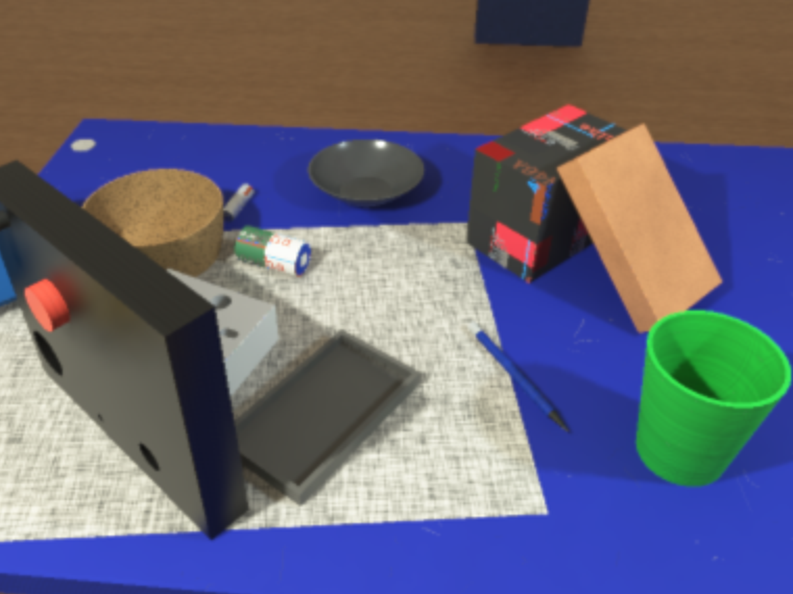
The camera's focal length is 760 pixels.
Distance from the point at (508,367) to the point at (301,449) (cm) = 17.2
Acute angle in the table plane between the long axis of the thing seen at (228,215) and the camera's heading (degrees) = 14
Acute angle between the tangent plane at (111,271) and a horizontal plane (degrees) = 0
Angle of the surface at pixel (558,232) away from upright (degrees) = 0
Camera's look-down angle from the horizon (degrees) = 41
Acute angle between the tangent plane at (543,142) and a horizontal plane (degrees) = 0
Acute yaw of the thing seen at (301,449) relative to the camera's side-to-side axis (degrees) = 54
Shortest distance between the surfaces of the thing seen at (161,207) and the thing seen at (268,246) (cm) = 1.7
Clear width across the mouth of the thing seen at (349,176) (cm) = 11.4
